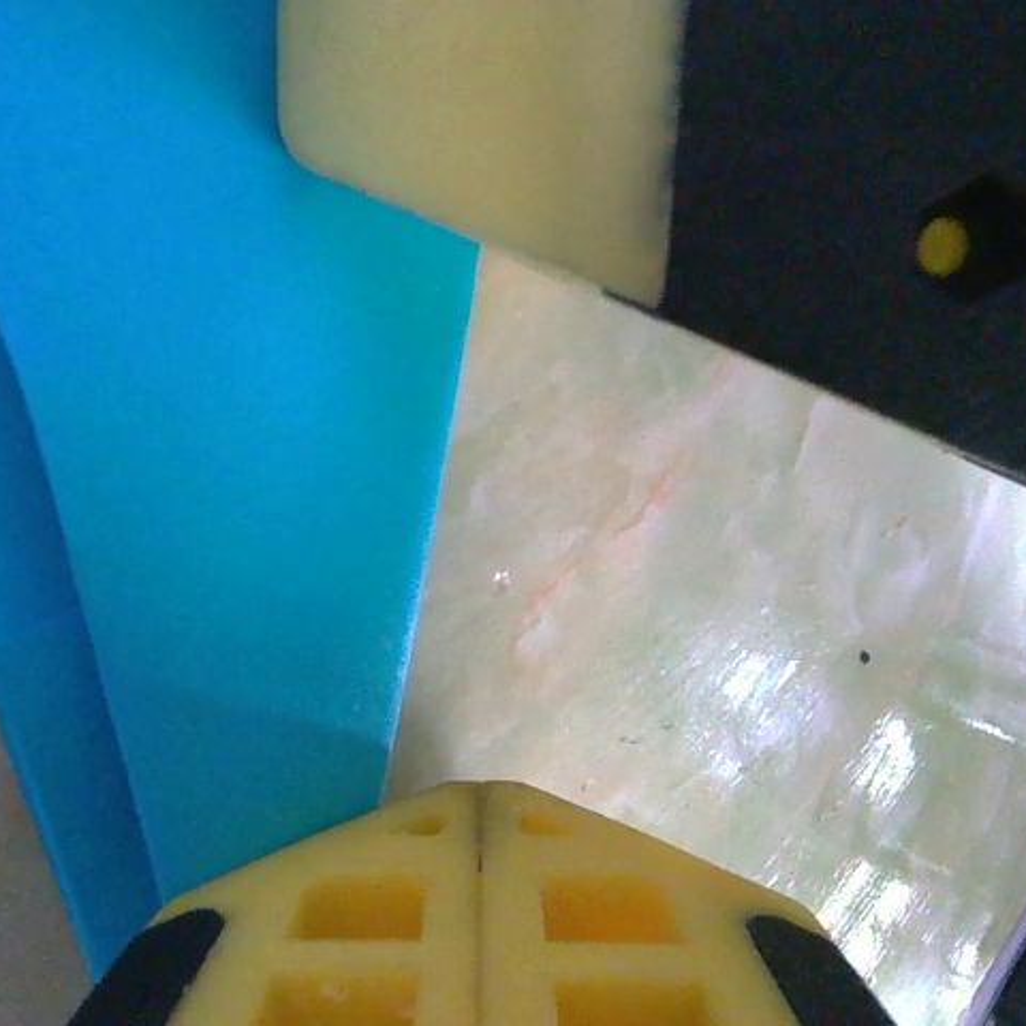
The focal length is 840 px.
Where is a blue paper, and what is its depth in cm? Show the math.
Pixel: (236, 332)
Edges: (40, 444), (468, 308)
Size in the image = sqrt((468 - 40)^2 + (444 - 308)^2) = 449 px
Physical size ≈ 4.1 cm
Distance from the camera = focal length * physical size / size in the image = 840 * 4.1 / 449 = 7.7 cm
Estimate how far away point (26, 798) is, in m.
0.068
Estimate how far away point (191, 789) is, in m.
0.076
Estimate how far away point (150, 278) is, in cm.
6.5
